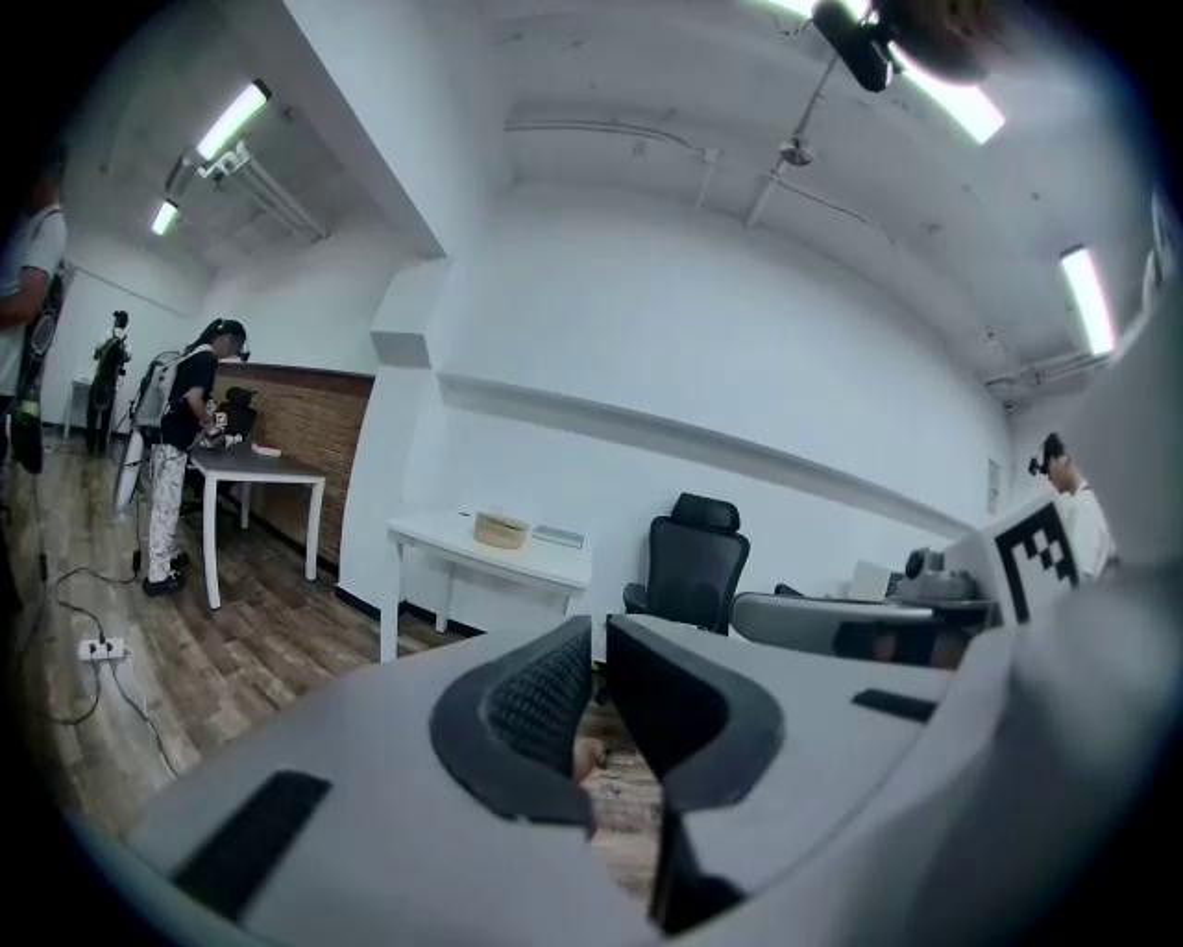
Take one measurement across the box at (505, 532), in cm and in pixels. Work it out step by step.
Physical size ≈ 21.6 cm
Edges: (473, 526), (528, 537)
Size in the image = √((528 - 473)² + (537 - 526)²) = 56 px
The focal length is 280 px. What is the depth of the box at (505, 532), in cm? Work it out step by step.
Depth = focal length · physical size / size in the image = 280 · 21.6 / 56 = 108.0 cm
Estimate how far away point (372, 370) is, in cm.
145.9
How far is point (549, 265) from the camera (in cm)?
140.2
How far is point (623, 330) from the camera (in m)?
1.362
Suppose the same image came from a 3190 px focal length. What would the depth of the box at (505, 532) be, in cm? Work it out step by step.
Depth = focal length · physical size / size in the image = 3190 · 21.6 / 56 = 1230.4 cm
